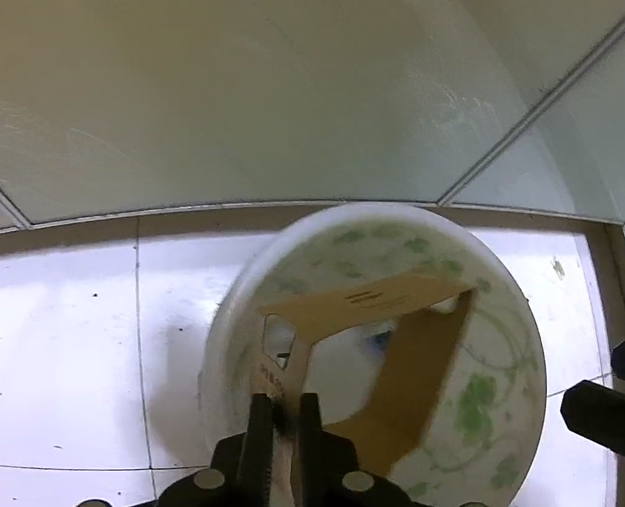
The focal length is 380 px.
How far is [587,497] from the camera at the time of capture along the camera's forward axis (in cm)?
32.0

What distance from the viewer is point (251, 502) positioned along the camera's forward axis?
68 millimetres

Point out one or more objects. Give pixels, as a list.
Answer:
- white bin (226, 319)
- bent brown cardboard strip (420, 381)

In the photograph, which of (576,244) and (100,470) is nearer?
(100,470)

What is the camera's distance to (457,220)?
38.5cm

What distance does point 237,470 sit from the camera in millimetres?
78

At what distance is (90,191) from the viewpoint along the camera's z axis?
221mm

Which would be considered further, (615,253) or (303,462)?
(615,253)

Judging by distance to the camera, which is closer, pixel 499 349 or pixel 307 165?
pixel 499 349

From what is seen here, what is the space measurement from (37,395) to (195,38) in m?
0.290

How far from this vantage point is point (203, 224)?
0.323m

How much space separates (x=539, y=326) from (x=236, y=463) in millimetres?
411

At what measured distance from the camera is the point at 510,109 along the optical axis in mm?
202

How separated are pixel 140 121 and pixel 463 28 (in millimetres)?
163

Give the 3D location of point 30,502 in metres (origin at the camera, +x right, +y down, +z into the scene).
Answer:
(-0.236, 0.198, 0.202)

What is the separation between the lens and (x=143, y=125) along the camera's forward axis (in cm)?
17.9

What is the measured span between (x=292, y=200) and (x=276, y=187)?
2.7 cm

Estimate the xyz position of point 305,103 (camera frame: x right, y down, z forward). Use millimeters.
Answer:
(-3, -79, 189)
